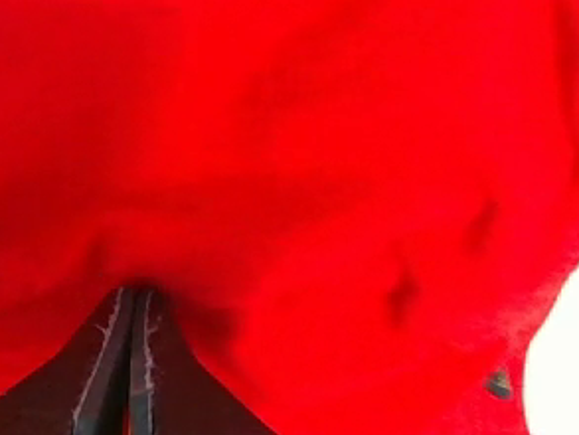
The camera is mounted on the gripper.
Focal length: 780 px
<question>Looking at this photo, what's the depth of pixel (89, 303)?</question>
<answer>5.6 inches</answer>
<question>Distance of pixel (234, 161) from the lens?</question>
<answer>5.1 inches</answer>
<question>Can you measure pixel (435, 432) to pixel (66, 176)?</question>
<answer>4.0 inches</answer>
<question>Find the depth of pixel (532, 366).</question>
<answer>7.5 inches</answer>
